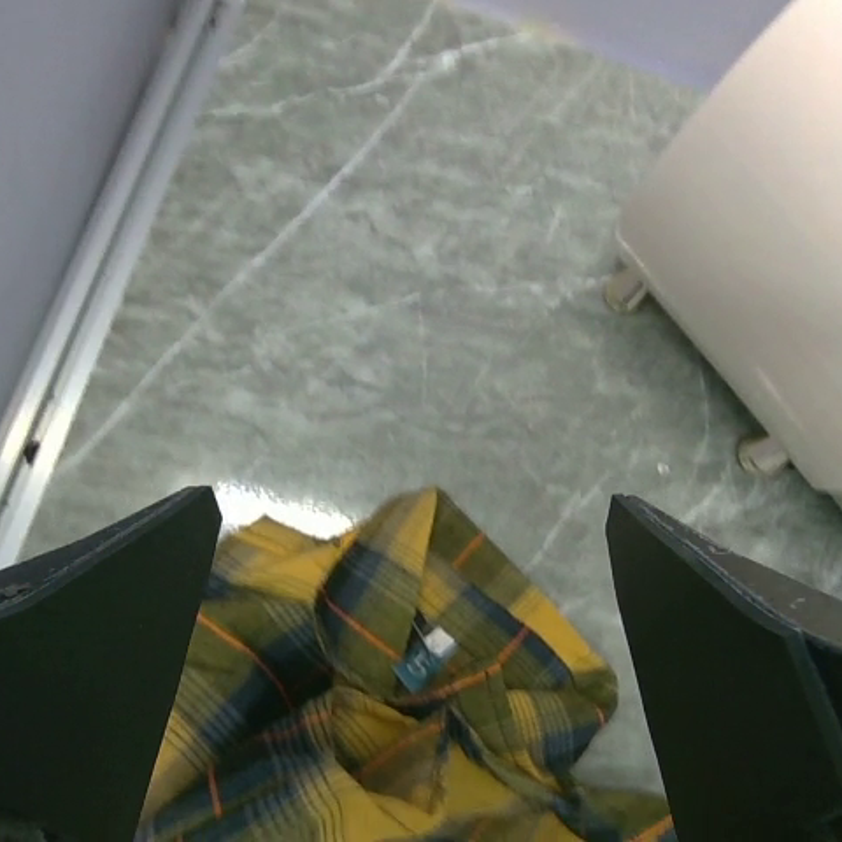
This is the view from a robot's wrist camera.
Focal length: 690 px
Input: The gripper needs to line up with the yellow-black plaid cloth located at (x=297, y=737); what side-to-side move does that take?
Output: My estimate is 4.8 cm left.
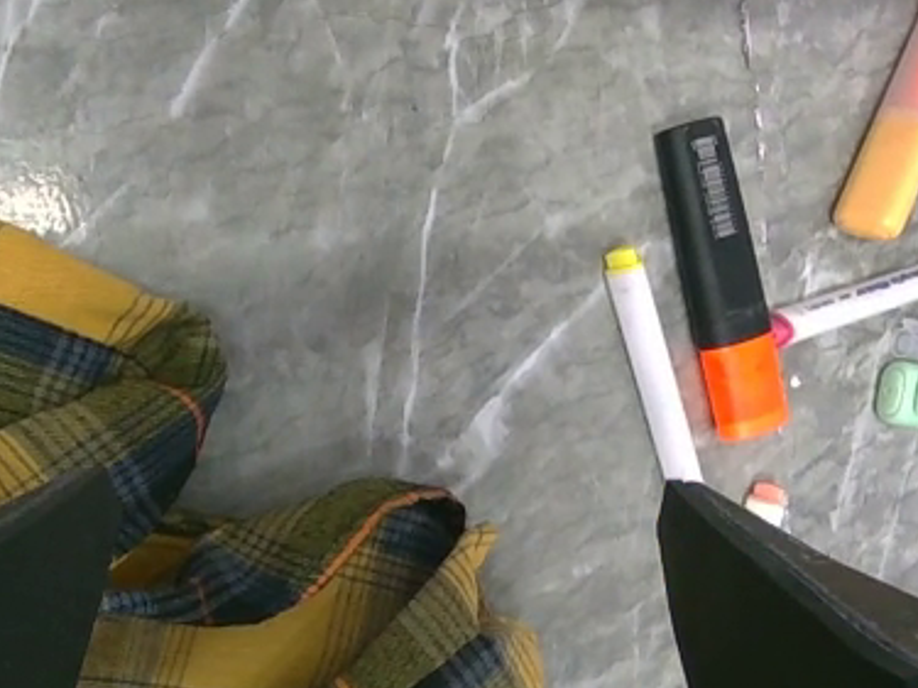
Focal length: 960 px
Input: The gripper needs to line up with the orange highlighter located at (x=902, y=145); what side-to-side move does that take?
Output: My estimate is 16.9 cm right.
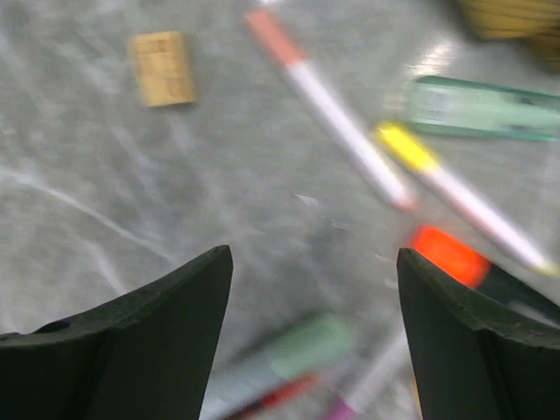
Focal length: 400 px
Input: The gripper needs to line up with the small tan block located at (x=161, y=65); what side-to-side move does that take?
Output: My estimate is 7.5 cm left.
